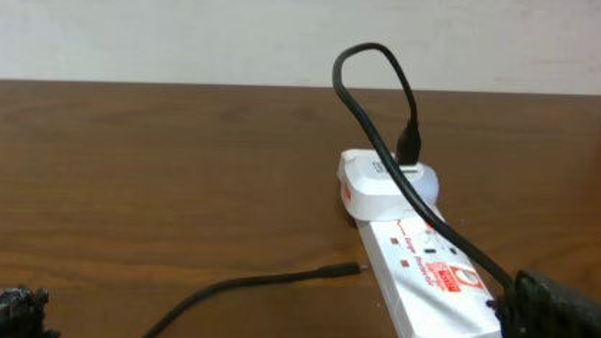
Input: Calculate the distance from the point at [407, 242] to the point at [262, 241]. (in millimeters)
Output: ~106 mm.
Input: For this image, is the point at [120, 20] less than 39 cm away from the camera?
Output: Nope.
